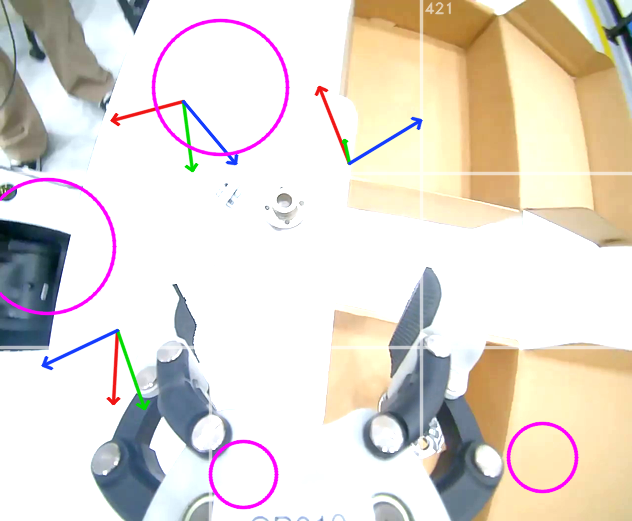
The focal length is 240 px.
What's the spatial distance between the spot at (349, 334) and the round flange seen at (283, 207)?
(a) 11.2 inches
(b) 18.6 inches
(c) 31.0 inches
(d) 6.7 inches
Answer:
d
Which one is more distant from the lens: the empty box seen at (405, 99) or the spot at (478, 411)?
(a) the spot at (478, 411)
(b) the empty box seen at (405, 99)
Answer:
b
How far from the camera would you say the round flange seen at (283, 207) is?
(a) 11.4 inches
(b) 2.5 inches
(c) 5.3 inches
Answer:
a
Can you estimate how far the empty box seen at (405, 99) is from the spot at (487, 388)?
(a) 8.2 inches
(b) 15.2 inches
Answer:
b
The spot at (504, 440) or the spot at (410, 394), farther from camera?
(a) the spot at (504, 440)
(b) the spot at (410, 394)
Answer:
a
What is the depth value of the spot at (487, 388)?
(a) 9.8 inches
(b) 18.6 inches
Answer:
a
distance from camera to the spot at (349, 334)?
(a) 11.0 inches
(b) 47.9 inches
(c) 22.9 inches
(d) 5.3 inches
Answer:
a
